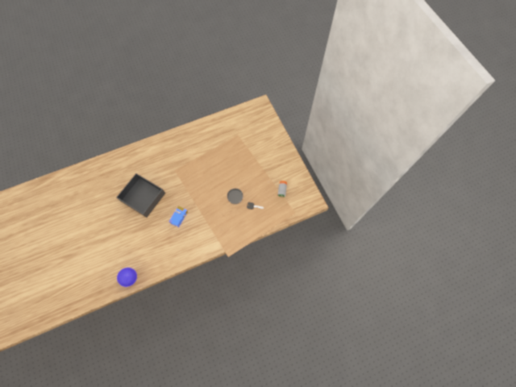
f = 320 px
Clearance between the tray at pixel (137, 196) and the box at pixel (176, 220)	7.3 centimetres
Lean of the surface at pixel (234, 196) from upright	88 deg
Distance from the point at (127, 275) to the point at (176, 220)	21.5 centimetres
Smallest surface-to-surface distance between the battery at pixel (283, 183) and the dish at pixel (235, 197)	11.5 centimetres
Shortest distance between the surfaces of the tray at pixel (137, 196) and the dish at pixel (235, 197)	21.0 centimetres
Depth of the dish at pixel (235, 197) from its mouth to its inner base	1.3 centimetres
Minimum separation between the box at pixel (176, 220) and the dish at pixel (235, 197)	13.6 centimetres
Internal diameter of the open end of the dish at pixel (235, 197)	5.2 centimetres
